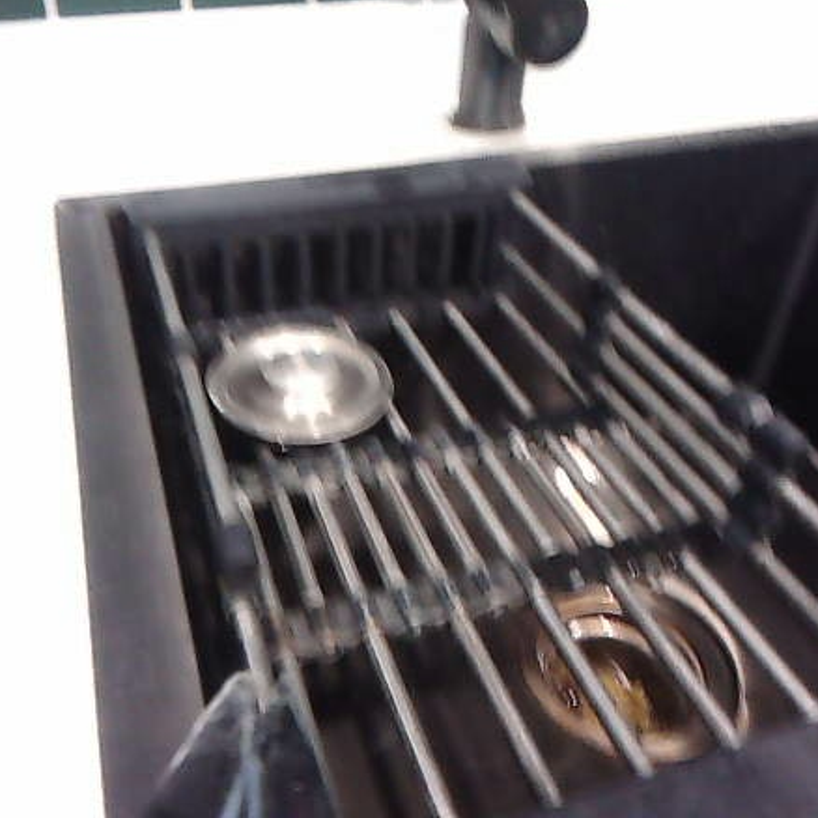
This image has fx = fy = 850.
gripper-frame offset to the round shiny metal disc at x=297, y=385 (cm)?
left: 1.5 centimeters, down: 11.3 centimeters, forward: 27.0 centimeters
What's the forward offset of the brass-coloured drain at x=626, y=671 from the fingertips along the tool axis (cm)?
26.4 centimeters
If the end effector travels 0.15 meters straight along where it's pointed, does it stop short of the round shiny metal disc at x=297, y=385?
yes
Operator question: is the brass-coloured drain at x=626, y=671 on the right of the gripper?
yes
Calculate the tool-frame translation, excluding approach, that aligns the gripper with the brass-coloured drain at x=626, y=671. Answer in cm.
right: 16.0 centimeters, down: 28.8 centimeters
